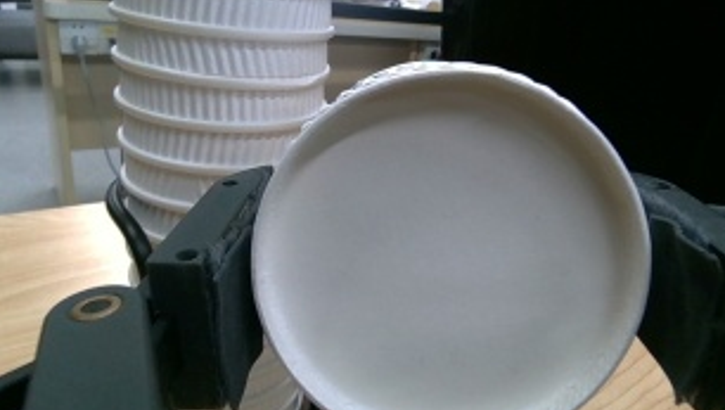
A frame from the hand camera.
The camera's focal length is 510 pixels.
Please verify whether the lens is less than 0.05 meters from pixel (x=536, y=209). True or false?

False.

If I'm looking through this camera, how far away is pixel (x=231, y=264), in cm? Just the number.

7.9

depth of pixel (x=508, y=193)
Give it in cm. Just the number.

8.6

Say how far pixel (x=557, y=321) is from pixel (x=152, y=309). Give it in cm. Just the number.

6.5

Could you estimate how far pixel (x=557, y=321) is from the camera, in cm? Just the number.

8.7

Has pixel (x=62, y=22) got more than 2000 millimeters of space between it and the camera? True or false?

False.

